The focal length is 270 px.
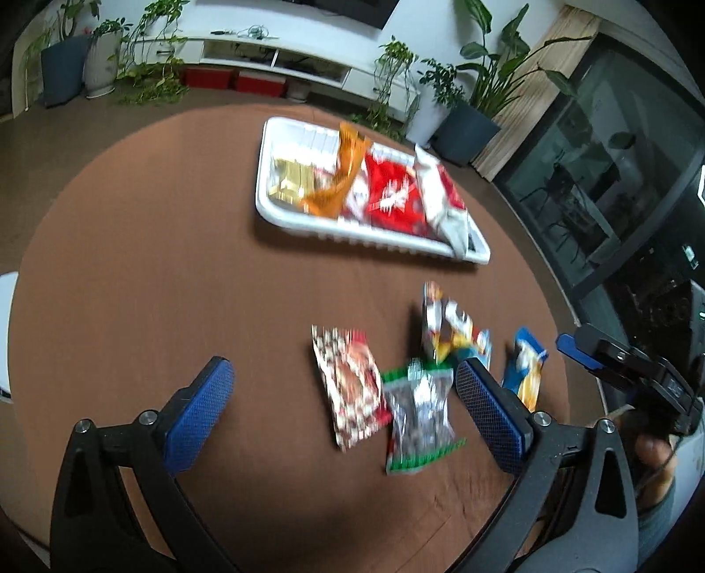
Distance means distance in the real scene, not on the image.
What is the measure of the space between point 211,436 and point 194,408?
8.8 cm

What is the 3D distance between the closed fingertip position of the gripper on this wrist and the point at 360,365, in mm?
64

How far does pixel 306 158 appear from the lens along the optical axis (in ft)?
1.125

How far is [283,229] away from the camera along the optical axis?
26.0cm

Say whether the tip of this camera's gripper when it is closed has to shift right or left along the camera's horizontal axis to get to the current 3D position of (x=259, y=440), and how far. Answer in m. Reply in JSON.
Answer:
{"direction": "left", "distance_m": 0.054}

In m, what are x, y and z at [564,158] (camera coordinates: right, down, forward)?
(2.502, -1.447, 2.114)

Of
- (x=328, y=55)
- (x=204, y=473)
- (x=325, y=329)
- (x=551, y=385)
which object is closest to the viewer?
(x=204, y=473)

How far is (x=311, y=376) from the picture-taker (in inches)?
7.34

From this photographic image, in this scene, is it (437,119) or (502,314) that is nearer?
(502,314)

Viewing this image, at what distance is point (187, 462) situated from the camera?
6.1 centimetres

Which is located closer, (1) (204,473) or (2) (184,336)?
(1) (204,473)

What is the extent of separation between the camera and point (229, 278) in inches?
8.14

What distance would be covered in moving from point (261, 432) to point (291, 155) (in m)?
0.327

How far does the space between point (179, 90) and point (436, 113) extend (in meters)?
2.049

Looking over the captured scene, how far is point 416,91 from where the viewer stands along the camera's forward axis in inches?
68.91

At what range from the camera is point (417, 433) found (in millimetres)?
172

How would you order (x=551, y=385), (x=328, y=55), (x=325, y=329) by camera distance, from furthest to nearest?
(x=328, y=55), (x=551, y=385), (x=325, y=329)

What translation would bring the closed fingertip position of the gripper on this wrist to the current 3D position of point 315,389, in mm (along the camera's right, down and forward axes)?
(-21, 38, 51)

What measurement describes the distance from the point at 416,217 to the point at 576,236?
3045 mm

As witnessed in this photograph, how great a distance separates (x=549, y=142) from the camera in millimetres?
2209

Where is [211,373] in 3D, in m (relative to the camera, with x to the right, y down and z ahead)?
(-0.052, 0.034, 0.094)

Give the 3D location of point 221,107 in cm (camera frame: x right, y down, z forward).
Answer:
(-21.8, -31.4, 37.5)

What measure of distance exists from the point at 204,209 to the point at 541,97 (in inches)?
129.88

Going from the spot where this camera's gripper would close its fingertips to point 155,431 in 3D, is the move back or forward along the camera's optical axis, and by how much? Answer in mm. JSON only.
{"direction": "back", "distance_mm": 73}

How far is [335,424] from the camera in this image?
16.0cm

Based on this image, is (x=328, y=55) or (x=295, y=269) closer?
(x=295, y=269)

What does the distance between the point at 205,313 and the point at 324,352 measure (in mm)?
92
